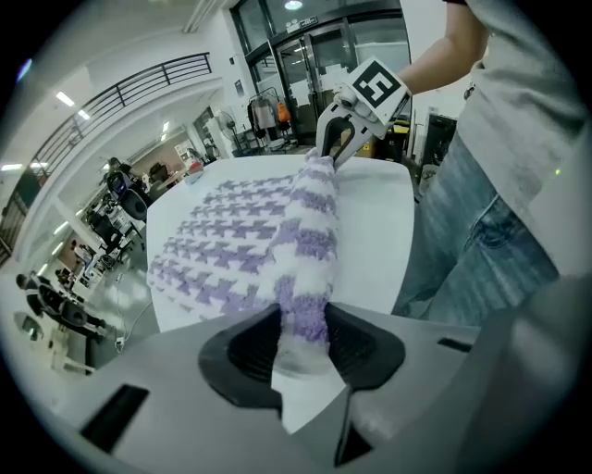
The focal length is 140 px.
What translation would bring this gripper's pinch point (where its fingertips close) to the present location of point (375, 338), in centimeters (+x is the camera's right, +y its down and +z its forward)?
(2.8, -0.5, -5.7)

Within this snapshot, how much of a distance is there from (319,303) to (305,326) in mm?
21

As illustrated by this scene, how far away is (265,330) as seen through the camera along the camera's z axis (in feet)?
0.269

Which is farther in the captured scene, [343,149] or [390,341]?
[343,149]

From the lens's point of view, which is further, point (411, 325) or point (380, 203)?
point (380, 203)

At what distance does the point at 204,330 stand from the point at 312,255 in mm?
97

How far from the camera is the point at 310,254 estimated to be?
0.126m

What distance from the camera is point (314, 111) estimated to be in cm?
277.9

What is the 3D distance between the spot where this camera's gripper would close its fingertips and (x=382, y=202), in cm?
21.7

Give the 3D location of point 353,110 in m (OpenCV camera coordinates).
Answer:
(0.090, -0.206, 0.178)

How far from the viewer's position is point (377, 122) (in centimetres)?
17.3

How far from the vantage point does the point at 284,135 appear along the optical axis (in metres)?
3.551

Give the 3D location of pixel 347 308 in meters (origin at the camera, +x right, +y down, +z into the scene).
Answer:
(0.035, 0.053, 0.092)

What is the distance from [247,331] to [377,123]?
0.988 ft

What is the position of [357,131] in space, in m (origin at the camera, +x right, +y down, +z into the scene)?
(0.099, -0.176, 0.197)

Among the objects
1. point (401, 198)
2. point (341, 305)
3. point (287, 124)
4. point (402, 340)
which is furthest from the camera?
point (287, 124)

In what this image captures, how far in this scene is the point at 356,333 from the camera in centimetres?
6.6

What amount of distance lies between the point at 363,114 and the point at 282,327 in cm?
29.8

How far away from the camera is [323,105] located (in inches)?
101.40

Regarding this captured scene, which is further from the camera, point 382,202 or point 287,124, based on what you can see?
point 287,124

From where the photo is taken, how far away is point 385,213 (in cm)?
20.9

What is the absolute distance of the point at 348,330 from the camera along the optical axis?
0.073 metres

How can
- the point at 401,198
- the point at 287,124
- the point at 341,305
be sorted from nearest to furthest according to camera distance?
the point at 341,305 → the point at 401,198 → the point at 287,124

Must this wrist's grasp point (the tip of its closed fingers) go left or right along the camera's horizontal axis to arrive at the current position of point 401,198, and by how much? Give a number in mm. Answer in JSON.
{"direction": "right", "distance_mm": 183}

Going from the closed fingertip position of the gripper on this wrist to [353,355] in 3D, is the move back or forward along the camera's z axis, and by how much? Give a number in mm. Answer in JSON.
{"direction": "back", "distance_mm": 45}

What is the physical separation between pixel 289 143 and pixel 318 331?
440.5 cm

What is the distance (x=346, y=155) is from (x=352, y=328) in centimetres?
26.0
